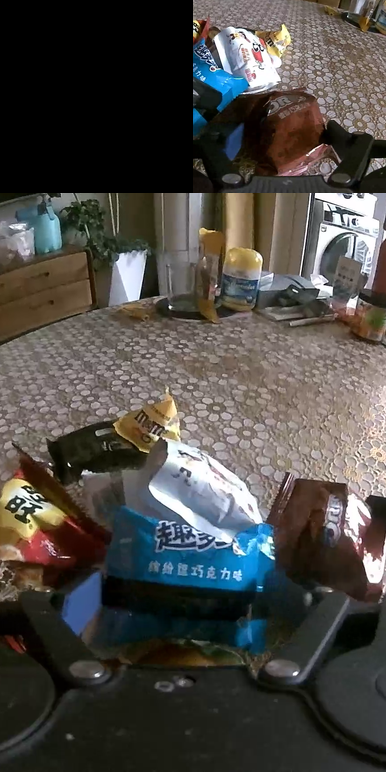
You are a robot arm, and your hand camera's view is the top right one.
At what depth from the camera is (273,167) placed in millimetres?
120

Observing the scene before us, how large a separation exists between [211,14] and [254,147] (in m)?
0.380

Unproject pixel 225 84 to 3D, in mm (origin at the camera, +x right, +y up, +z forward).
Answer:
(-55, 10, 153)

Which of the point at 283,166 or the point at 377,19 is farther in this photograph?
the point at 377,19

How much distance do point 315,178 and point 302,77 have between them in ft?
0.699

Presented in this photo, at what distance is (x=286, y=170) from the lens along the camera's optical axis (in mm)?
121

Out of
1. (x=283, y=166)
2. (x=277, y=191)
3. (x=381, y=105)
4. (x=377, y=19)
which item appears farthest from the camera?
(x=377, y=19)

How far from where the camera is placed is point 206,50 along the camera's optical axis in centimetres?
15.6

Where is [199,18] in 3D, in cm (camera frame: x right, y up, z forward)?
(-20.6, 17.5, 36.6)

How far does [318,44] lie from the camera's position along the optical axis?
0.348 meters

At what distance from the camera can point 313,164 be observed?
17.0cm

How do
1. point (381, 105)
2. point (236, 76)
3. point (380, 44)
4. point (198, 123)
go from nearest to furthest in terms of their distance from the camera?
point (198, 123) → point (236, 76) → point (381, 105) → point (380, 44)

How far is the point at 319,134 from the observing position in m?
0.127

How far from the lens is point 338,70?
296mm

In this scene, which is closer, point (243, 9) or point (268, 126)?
point (268, 126)

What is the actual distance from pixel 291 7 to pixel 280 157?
47.5 cm

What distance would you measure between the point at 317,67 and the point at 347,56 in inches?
3.23

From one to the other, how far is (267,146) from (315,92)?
0.463ft

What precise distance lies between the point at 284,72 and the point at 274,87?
38mm

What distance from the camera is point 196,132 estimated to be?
149mm

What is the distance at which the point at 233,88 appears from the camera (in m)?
0.158

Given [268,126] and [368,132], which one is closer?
[268,126]

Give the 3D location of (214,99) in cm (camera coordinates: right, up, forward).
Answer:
(-5.7, -0.3, 13.4)
